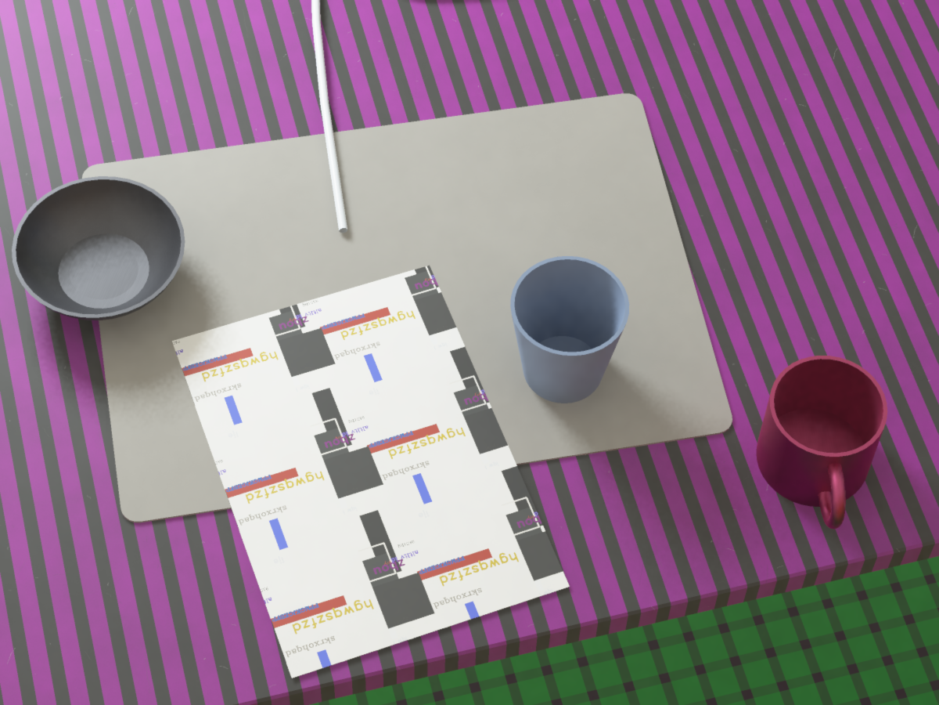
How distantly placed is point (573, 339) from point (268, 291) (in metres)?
0.241

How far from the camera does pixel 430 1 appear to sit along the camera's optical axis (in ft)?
6.248

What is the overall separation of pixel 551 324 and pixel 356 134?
24.9 cm

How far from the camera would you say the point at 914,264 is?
5.810 feet

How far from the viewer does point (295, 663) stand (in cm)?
157.5

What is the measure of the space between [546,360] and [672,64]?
36.6 centimetres

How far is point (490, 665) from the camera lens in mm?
2548

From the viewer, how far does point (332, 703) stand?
99.21 inches

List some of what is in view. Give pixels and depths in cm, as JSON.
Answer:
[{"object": "bowl", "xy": [98, 247], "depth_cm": 175.5}]

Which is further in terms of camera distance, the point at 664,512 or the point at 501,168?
the point at 501,168

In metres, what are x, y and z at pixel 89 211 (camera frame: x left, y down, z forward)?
(0.299, -0.111, 1.758)

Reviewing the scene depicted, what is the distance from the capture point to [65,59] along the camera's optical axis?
1863 mm

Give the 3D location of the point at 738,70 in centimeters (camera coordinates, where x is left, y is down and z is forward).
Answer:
(-22.5, -23.5, 187.2)

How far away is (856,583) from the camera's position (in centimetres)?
261.3

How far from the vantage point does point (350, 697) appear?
252.4 centimetres

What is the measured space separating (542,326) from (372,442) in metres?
0.159

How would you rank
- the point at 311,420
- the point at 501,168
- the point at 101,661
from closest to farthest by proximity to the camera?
1. the point at 101,661
2. the point at 311,420
3. the point at 501,168
